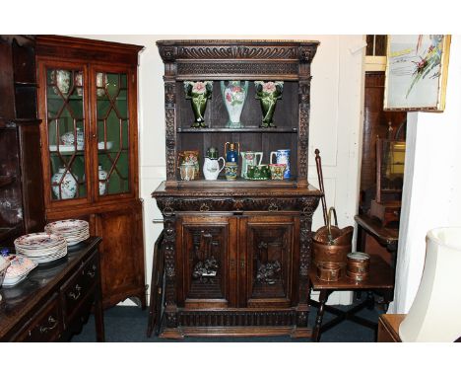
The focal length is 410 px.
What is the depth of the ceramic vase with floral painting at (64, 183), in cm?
290.0
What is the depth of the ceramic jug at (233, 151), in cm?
314.3
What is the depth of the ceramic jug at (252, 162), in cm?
314.8
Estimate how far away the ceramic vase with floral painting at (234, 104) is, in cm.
306.4
